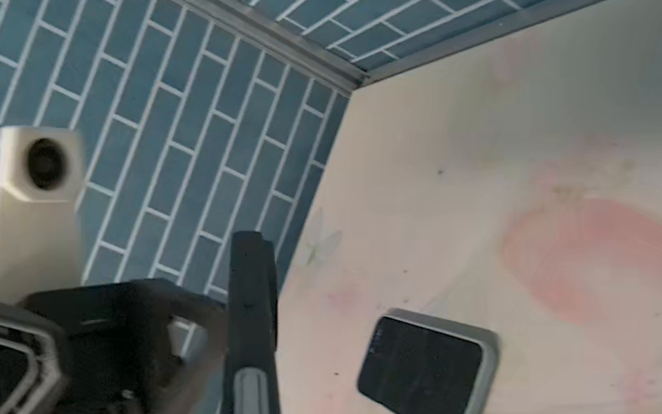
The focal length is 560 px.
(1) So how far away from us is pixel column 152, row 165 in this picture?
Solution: 753 millimetres.
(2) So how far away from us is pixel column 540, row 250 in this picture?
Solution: 425 millimetres.
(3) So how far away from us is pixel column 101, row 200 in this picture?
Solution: 723 millimetres.
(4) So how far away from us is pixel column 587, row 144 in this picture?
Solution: 429 millimetres.
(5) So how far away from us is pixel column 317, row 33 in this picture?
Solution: 792 millimetres.
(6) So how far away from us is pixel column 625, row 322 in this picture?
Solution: 350 millimetres.
